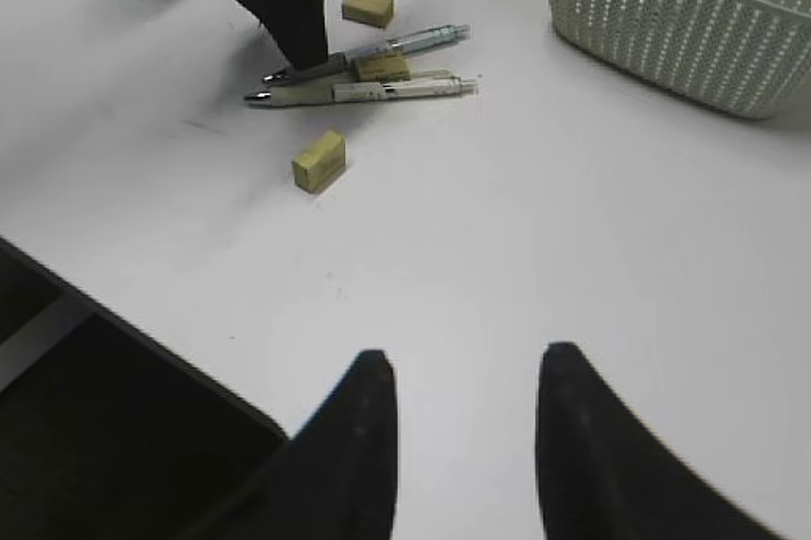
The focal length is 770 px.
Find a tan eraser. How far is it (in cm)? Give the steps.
Position in the image: (365, 7)
Edges: (343, 1), (392, 14)
Size in the image = √((392 − 343)² + (14 − 1)²) = 51 px
Actual size ≈ 3.5 cm
Depth = focal length × actual size ÷ size in the image = 770 × 3.5 ÷ 51 = 52.8 cm
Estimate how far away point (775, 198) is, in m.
0.466
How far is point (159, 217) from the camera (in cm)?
42.6
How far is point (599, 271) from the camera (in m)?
0.423
